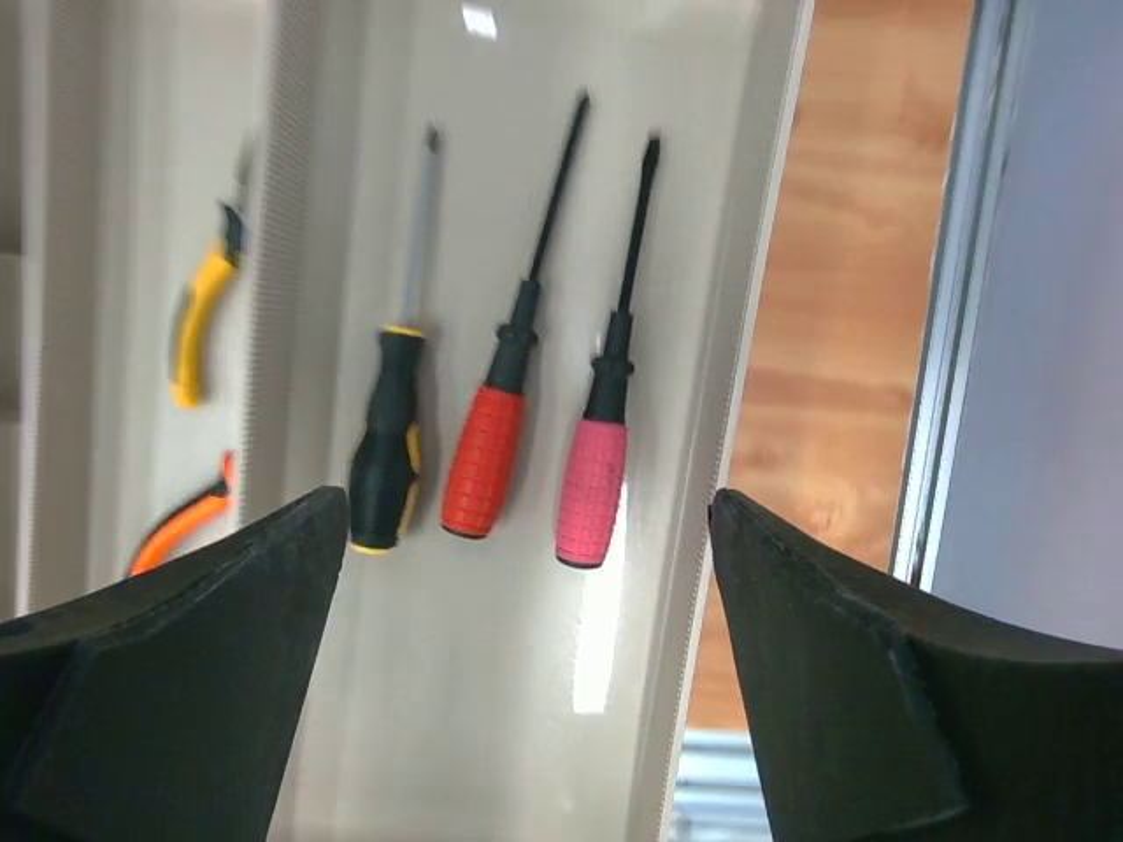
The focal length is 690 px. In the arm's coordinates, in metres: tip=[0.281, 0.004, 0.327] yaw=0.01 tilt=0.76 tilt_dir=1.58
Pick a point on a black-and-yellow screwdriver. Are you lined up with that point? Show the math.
Black-and-yellow screwdriver: at (388, 456)
Going straight down, the gripper lands at: (537, 434)
Gap right in the image: about -0.054 m
Gap up in the image: about -0.006 m
Image right, in the arm's axes = (cos(yaw), sin(yaw)) = (cos(0.01), sin(0.01)) = (1.000, 0.010)
Image up, in the arm's axes = (-sin(yaw), cos(yaw)) = (-0.010, 1.000)
Move = gap right * image right + gap up * image up = -0.054 * (1.000, 0.010) + (-0.006) * (-0.010, 1.000) = (-0.054, -0.007) m
New position = tip + move = (0.281, 0.004) + (-0.054, -0.007) = (0.227, -0.003) m
Distance to move = sqrt((-0.054)^2 + (-0.007)^2) = 0.054 m
Lined up (within 0.02 m)? 0.054 >= 0.02, so no
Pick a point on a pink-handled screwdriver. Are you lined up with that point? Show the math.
Pink-handled screwdriver: at (599, 455)
Going straight down, the gripper lands at: (537, 434)
Gap right in the image: about 0.023 m
Gap up in the image: about -0.005 m
Image right, in the arm's axes = (cos(yaw), sin(yaw)) = (cos(0.01), sin(0.01)) = (1.000, 0.010)
Image up, in the arm's axes = (-sin(yaw), cos(yaw)) = (-0.010, 1.000)
Move = gap right * image right + gap up * image up = 0.023 * (1.000, 0.010) + (-0.005) * (-0.010, 1.000) = (0.023, -0.005) m
New position = tip + move = (0.281, 0.004) + (0.023, -0.005) = (0.304, -0.001) m
Distance to move = sqrt(0.023^2 + (-0.005)^2) = 0.024 m
Lined up (within 0.02 m)? 0.024 >= 0.02, so no
